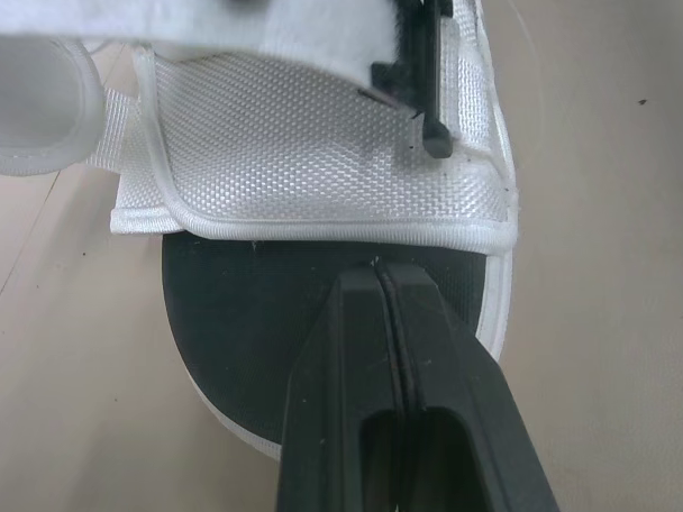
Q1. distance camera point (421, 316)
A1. 69mm

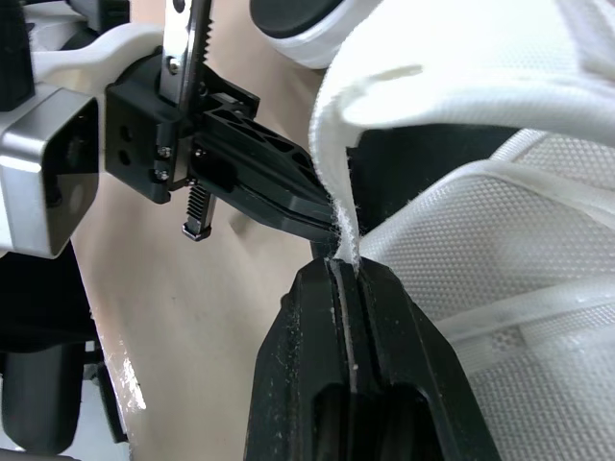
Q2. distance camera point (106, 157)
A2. 141mm

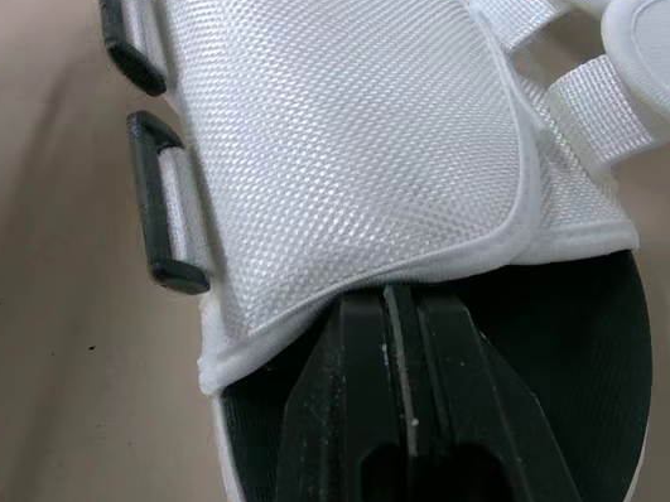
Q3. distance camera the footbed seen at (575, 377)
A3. 103mm

